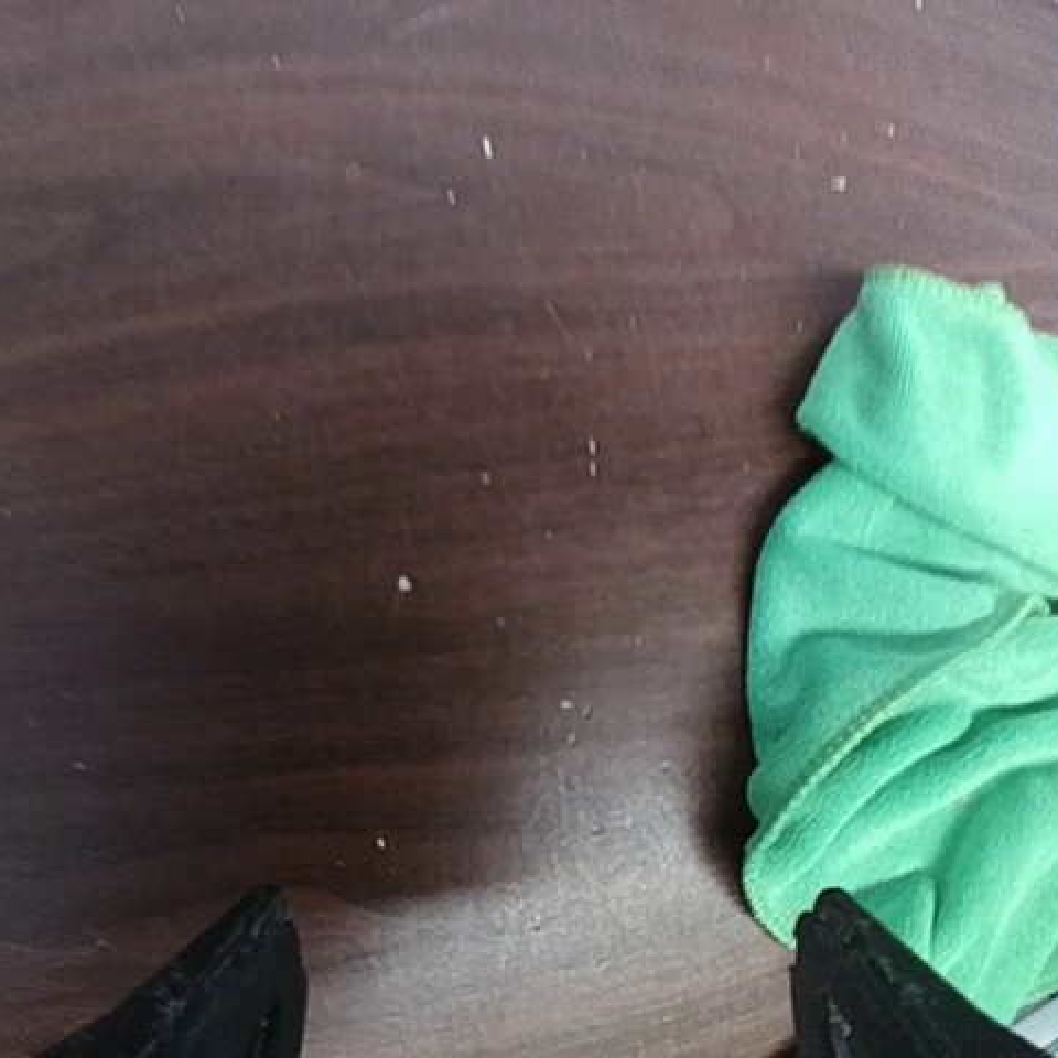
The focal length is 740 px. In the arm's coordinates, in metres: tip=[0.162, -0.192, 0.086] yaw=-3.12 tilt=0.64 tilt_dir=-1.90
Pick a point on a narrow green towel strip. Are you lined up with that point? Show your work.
Narrow green towel strip: pixel (990, 677)
Going straight down, the gripper lands at: (467, 827)
Error right in the image ≈ 0.144 m
Error up in the image ≈ 0.032 m
Image right, in the arm's axes = (cos(yaw), sin(yaw)) = (cos(-3.12), sin(-3.12)) = (-1.000, -0.022)
Image up, in the arm's axes = (-sin(yaw), cos(yaw)) = (0.022, -1.000)
Move = error right · image right + error up · image up = 0.144 · (-1.000, -0.022) + 0.032 · (0.022, -1.000) = (-0.143, -0.035) m
Target = tip + move = (0.162, -0.192) + (-0.143, -0.035) = (0.019, -0.227) m
Length of the move = √((-0.143)² + (-0.035)²) = 0.147 m
Lined up (within 0.02 m)? 0.147 ≥ 0.02, so no
